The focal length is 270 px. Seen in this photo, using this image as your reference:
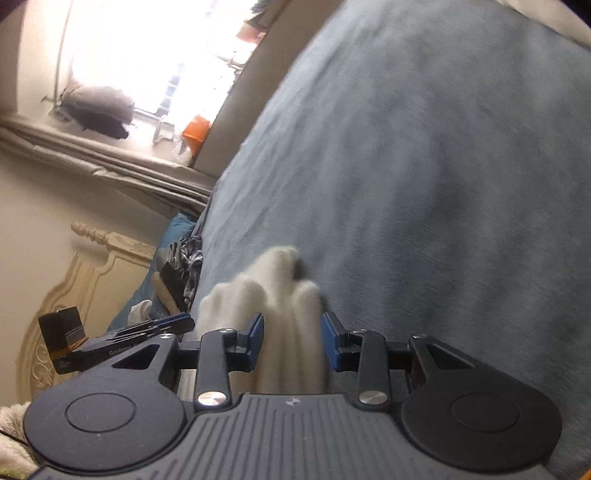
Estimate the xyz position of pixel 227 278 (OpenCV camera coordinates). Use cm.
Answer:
(-11.6, 4.3, 47.1)

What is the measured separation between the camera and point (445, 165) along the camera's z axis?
13.9 centimetres

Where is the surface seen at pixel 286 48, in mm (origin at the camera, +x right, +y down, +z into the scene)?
(-38, -1043, 1119)

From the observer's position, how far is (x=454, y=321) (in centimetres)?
10.9

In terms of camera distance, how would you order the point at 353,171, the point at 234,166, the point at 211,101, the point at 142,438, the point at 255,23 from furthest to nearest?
the point at 211,101, the point at 255,23, the point at 234,166, the point at 353,171, the point at 142,438

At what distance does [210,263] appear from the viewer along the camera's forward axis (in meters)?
0.65

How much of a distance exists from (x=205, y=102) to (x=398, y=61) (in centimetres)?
227.8

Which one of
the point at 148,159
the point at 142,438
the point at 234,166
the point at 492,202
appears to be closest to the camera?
the point at 142,438

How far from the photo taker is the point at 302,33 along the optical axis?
1038mm

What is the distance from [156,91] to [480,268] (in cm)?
264.9

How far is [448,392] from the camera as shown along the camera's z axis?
0.05m

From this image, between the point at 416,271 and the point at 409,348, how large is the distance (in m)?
0.06

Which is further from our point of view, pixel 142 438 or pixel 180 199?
pixel 180 199

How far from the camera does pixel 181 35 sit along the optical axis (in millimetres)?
1511

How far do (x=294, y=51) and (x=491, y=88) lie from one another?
137.8 centimetres

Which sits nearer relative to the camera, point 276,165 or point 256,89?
point 276,165

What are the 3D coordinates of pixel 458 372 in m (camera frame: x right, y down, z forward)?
(0.045, 0.032, 0.060)

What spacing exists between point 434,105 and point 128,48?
257.4 cm

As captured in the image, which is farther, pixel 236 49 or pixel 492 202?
pixel 236 49

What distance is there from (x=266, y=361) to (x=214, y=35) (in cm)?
228.2

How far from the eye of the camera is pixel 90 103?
1.44 meters

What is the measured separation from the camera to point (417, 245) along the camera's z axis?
0.470 feet

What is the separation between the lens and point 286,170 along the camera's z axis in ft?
1.26
